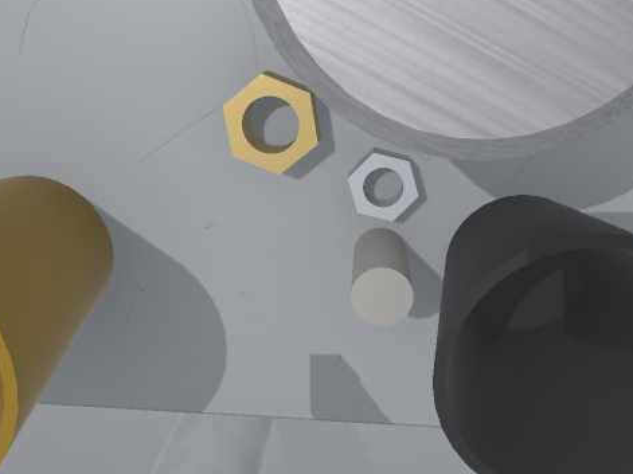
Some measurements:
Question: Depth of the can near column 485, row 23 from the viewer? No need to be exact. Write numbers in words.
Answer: ten centimetres

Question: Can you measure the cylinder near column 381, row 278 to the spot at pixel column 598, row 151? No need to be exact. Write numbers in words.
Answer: eight centimetres

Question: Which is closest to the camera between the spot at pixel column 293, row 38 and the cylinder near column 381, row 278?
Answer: the spot at pixel column 293, row 38

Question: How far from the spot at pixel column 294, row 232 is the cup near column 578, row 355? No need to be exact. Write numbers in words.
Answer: ten centimetres

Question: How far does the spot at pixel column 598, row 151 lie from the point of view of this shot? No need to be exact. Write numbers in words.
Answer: twenty-one centimetres

